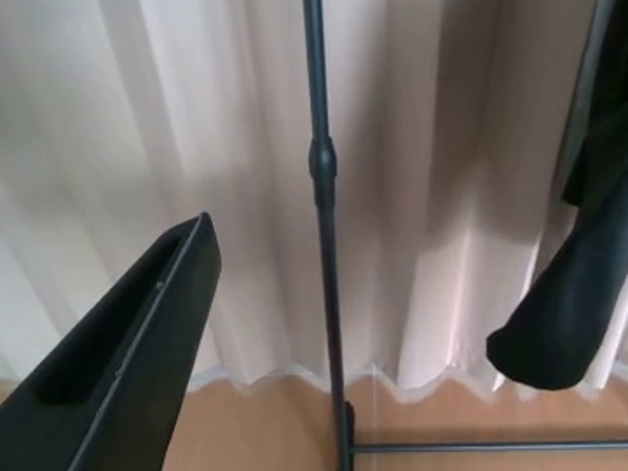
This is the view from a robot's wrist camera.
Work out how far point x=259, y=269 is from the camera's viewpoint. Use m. Around 1.231 metres
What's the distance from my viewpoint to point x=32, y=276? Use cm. Around 126.6 centimetres
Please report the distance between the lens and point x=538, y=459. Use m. Around 1.217 metres
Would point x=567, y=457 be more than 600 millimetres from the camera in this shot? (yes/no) Yes
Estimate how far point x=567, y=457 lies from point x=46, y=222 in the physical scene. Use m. Around 1.207 metres
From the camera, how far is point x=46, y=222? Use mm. Around 1165 millimetres
